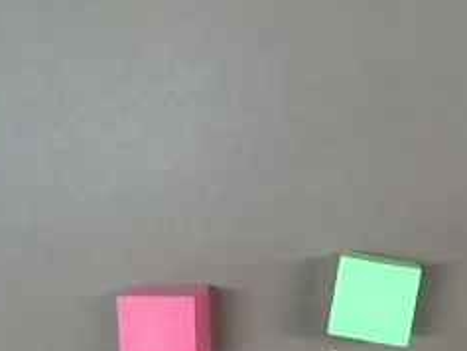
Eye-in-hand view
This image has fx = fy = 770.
- From the camera's view, the space between the pink matte foam cube at pixel (166, 318) and the green cube at pixel (375, 288) lies on which side of the green cube at pixel (375, 288), right or left?
- left
- Held up as a printed transparency and seen from its reverse side, which side of the green cube at pixel (375, 288) would the pink matte foam cube at pixel (166, 318) be on, right or left?
- right
